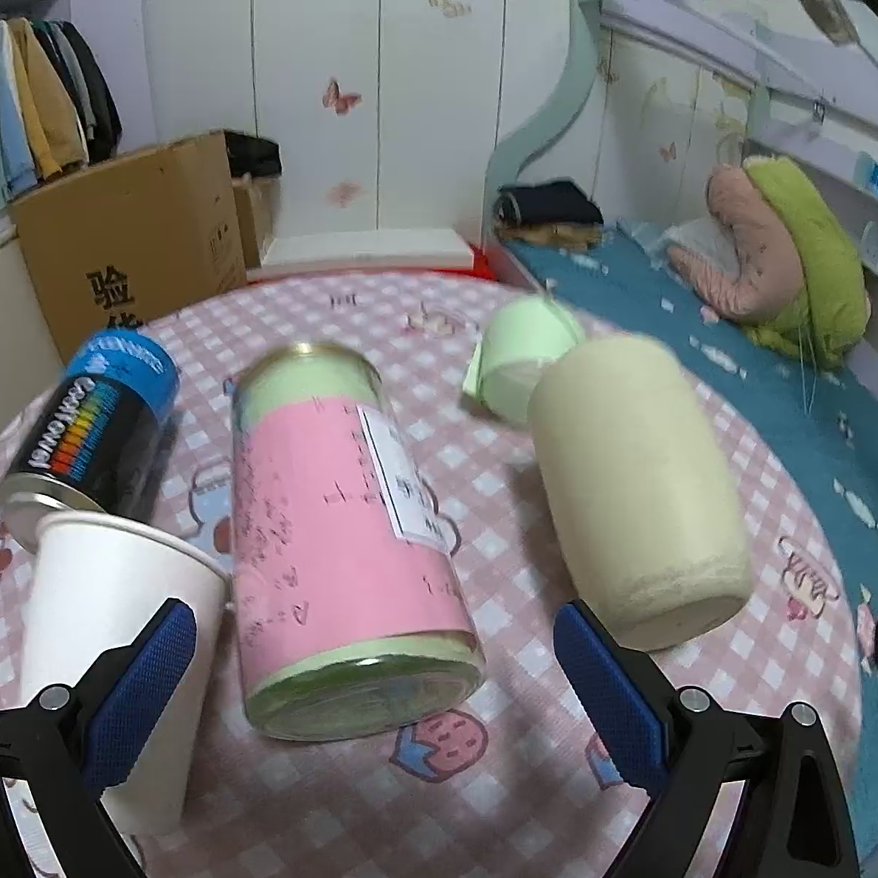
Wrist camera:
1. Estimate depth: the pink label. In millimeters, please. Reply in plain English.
The photo places the pink label at a depth of 108 millimetres.
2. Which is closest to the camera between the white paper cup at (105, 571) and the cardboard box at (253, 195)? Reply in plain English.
Out of the white paper cup at (105, 571) and the cardboard box at (253, 195), closest to the camera is the white paper cup.
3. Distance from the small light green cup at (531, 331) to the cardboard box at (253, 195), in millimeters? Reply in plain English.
The direct distance between the cardboard box at (253, 195) and the small light green cup at (531, 331) works out to 1186 millimetres.
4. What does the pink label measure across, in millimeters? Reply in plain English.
The width across the pink label works out to 58 millimetres.
